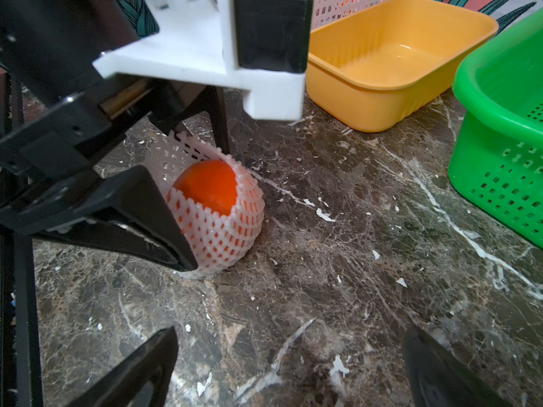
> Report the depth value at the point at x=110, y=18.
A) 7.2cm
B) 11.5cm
B)
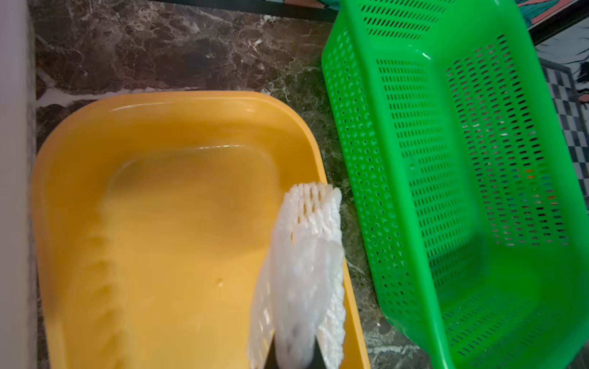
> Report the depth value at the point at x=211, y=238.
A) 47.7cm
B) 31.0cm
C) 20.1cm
C)
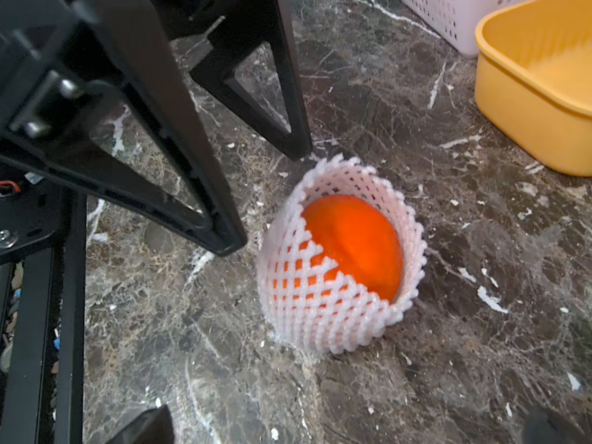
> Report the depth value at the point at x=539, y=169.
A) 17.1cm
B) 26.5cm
B)
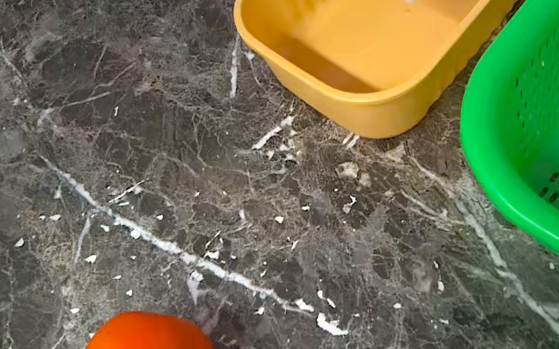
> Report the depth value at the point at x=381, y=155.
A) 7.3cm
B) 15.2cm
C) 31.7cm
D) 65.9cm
C)
